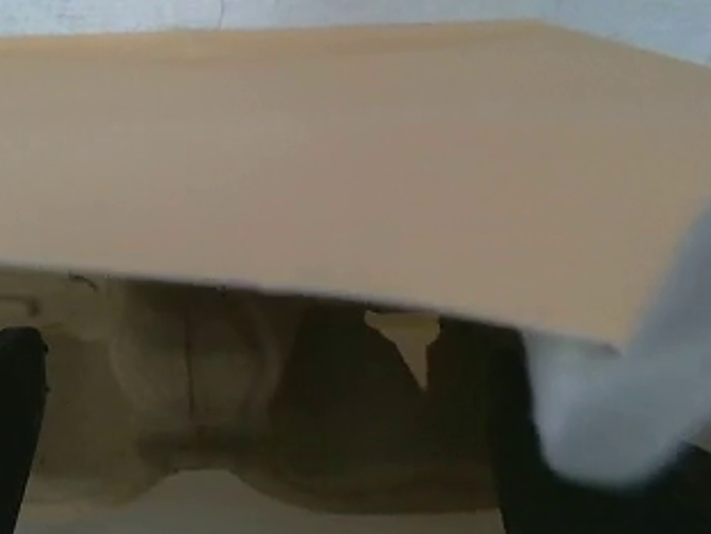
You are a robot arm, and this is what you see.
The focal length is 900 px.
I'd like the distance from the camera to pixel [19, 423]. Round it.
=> 13 centimetres
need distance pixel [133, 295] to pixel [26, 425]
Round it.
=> 4 centimetres
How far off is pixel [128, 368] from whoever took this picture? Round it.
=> 19 centimetres
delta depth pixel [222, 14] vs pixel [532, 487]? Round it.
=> 18 centimetres
